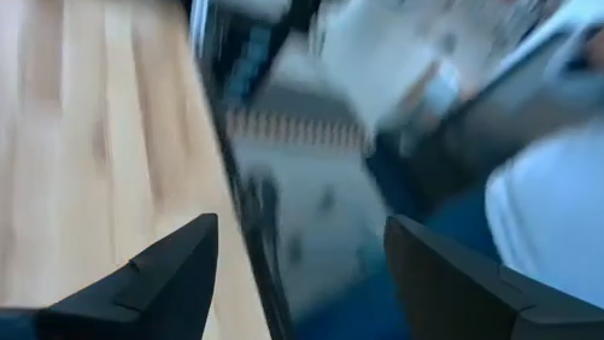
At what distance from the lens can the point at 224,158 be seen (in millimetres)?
492

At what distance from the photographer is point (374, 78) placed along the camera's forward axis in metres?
3.114

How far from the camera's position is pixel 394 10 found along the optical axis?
3.998 m

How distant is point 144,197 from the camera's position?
15.50 inches

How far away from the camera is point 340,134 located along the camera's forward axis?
91.64 inches

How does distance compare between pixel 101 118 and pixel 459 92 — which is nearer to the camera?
pixel 101 118

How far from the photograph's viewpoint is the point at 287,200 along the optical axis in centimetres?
169.6

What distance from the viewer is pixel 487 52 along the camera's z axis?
158.14 inches

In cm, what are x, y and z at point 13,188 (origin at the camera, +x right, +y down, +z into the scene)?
(-25.6, 1.7, 32.5)

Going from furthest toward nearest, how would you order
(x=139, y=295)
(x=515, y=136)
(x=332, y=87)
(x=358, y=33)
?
(x=358, y=33) > (x=332, y=87) > (x=515, y=136) > (x=139, y=295)

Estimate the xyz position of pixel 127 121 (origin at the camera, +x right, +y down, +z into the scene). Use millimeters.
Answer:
(-206, -57, 443)

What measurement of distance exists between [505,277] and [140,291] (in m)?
0.064

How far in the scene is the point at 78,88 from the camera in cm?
43.3

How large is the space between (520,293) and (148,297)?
6.1 centimetres

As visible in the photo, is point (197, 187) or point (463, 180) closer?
point (197, 187)

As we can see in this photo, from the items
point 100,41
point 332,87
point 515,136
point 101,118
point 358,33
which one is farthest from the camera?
point 358,33

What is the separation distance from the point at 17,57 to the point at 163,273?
18.83 inches

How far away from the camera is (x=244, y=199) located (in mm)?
439

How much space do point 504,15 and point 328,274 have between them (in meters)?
3.482

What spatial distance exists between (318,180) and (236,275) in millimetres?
1506

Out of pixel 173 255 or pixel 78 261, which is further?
pixel 78 261

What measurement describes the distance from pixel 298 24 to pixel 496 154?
918 mm

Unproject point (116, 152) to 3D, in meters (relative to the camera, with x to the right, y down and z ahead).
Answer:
(-0.202, -0.019, 0.408)
